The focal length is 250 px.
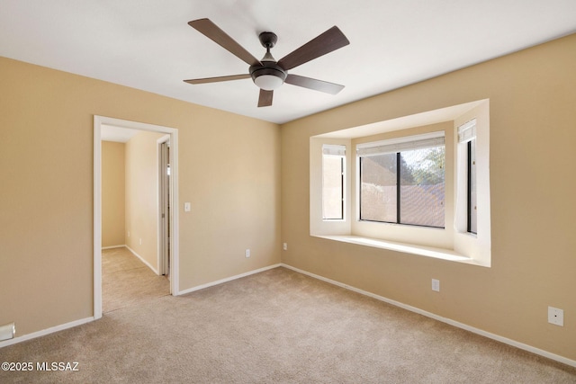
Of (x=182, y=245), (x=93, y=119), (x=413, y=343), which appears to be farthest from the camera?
(x=182, y=245)

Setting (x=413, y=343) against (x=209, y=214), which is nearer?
(x=413, y=343)

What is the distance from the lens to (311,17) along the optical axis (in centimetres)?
174

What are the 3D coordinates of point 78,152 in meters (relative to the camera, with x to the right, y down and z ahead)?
(-2.18, -0.41, 2.59)

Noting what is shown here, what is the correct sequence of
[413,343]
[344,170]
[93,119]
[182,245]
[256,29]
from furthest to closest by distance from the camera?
[344,170]
[182,245]
[93,119]
[413,343]
[256,29]

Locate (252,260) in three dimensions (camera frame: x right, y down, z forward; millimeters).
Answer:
(-592, 1139, 4125)

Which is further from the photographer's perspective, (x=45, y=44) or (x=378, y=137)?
(x=378, y=137)

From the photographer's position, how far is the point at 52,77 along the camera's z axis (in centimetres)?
245

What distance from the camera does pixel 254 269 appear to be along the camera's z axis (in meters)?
4.14

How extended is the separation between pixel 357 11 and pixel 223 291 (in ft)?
11.1

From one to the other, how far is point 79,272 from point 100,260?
20 centimetres

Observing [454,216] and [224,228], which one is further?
[224,228]

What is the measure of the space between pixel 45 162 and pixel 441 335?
13.6 feet

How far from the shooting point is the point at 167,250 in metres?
4.09

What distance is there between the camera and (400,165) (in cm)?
368

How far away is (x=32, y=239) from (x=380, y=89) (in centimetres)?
396

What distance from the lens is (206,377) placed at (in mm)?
1836

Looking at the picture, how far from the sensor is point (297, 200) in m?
4.26

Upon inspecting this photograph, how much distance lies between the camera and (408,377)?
1826mm

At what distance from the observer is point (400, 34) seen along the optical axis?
1926 millimetres

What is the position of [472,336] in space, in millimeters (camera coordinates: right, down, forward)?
(1731, 1356, 2318)

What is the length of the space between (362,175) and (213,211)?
2.45 meters

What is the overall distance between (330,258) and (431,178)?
1802 millimetres
